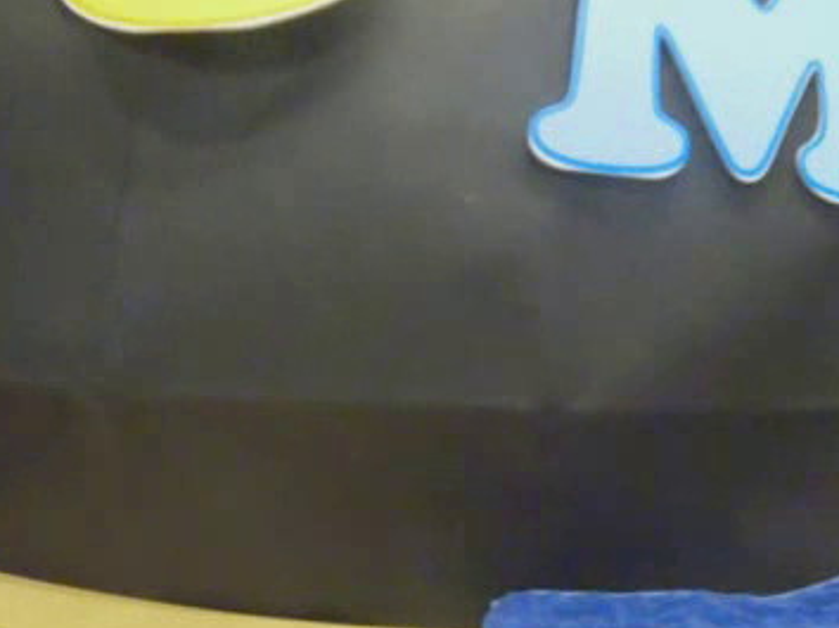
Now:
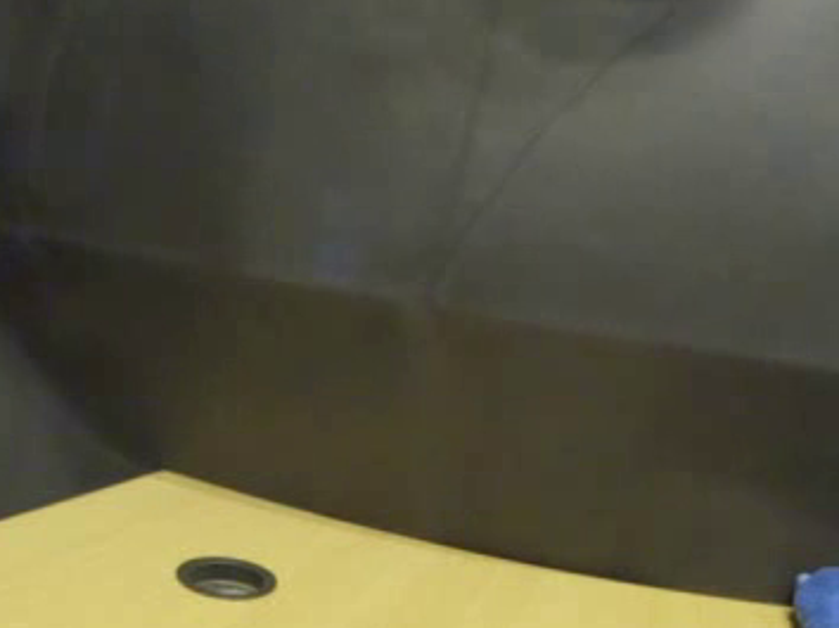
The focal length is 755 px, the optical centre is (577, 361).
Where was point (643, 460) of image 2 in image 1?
[308, 510]
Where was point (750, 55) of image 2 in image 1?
[374, 110]
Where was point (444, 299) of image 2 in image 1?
[110, 379]
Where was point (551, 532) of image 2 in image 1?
[243, 585]
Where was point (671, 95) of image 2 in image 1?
[289, 162]
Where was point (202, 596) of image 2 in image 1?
out of view
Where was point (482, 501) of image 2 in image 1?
[178, 562]
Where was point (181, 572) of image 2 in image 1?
out of view
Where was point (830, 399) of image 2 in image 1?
[475, 433]
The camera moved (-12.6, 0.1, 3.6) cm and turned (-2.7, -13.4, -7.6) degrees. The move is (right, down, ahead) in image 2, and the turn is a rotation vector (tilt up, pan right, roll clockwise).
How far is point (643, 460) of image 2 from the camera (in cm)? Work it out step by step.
Match in image 1: (308, 510)
Lens distortion: too large to triangulate
Depth: about 50.4 cm
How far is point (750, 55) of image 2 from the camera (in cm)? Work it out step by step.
Match in image 1: (374, 110)
Lens distortion: too large to triangulate
Depth: about 47.7 cm
